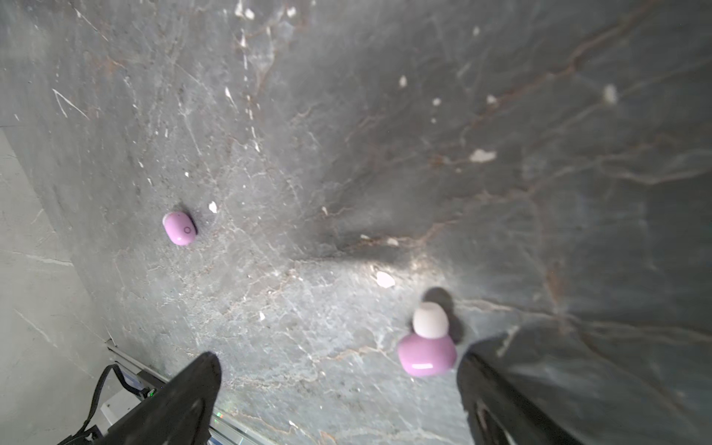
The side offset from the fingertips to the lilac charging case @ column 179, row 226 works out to 4.1 inches to the left.
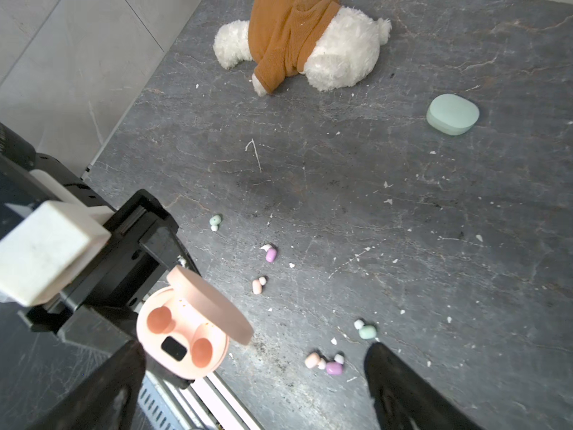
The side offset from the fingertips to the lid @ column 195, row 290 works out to 1.2 inches to the left.
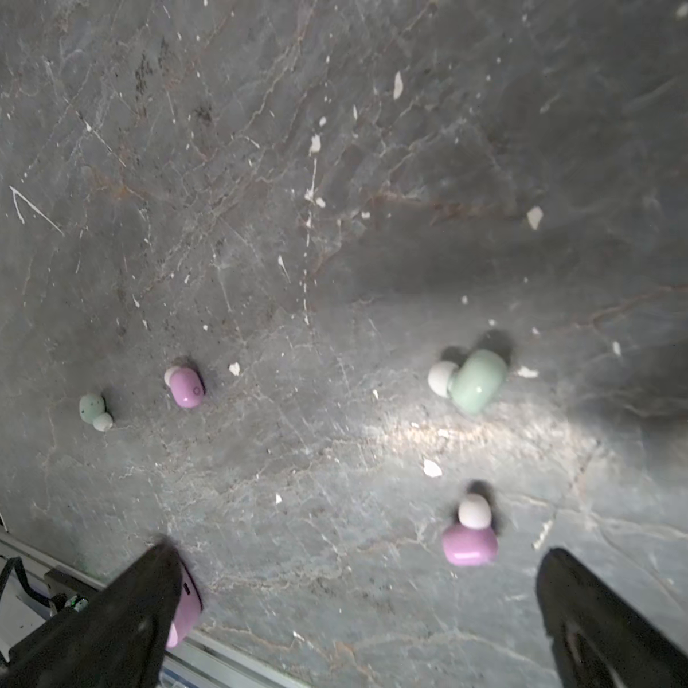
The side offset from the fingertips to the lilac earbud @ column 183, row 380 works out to 3.8 inches to the left.
